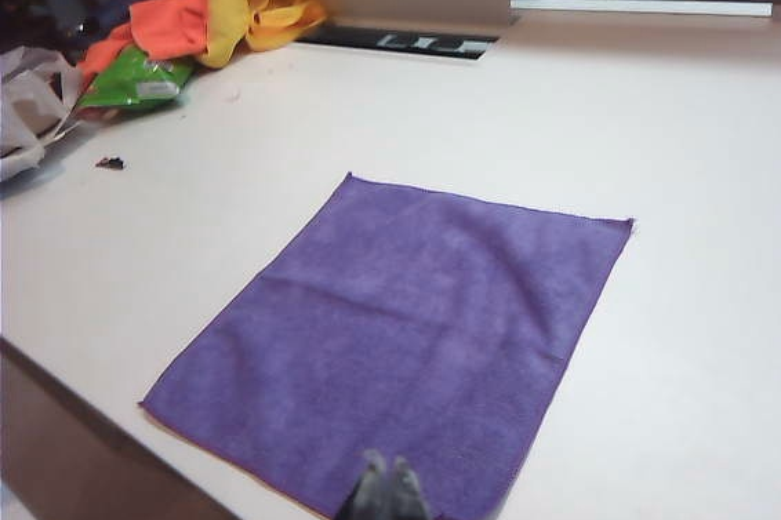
How far ahead, along the approach direction, is the cloth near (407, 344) from the gripper fingers?
=> Around 0.289 meters to go.
